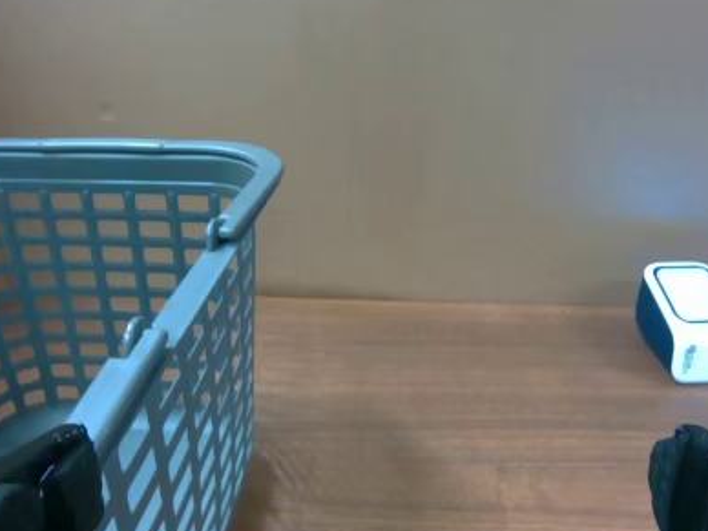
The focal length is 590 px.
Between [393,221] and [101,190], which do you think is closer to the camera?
[101,190]

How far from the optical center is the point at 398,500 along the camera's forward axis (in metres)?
0.501

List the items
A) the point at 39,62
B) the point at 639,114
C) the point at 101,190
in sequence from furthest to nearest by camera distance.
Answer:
the point at 39,62
the point at 639,114
the point at 101,190

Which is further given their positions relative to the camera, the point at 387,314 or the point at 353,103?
the point at 387,314

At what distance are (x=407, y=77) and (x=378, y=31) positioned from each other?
5.9cm

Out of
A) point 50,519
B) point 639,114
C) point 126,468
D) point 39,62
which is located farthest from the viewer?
point 39,62

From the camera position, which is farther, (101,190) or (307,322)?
(307,322)

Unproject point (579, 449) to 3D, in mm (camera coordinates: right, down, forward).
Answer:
(209, 171, 541)

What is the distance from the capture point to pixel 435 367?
657mm

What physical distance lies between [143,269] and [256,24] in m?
0.314

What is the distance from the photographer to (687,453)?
9.0 cm

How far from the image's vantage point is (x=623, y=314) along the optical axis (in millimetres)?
737

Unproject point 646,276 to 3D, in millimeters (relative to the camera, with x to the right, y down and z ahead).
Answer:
(334, 13, 658)

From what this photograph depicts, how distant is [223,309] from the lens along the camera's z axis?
1.118ft

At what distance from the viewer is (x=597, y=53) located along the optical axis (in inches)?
24.41

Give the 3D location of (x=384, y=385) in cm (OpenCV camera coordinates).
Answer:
(3.3, 12.8, 63.5)

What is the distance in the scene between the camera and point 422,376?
2.116 ft

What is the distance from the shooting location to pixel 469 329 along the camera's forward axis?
720mm

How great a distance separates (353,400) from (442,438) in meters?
0.104

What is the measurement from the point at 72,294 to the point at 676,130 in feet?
2.117

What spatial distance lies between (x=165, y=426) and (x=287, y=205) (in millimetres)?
479

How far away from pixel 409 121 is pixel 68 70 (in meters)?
0.405

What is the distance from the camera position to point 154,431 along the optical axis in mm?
259
